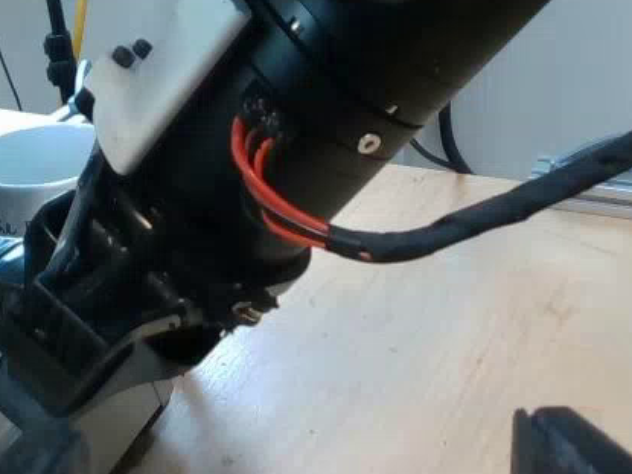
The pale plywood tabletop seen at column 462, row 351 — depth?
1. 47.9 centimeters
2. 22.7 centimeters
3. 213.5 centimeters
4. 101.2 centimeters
1
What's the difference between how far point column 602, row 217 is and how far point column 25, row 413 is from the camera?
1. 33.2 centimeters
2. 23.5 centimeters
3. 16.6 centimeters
1
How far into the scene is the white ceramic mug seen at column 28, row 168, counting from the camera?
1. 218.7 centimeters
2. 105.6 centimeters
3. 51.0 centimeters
3
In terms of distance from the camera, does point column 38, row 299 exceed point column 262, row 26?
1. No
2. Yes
2
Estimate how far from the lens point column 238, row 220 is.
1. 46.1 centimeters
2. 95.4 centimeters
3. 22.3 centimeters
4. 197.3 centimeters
3
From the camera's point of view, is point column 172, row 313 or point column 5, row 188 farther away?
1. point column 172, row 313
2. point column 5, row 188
2
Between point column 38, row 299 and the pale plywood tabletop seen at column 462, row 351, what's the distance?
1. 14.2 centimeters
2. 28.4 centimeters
2
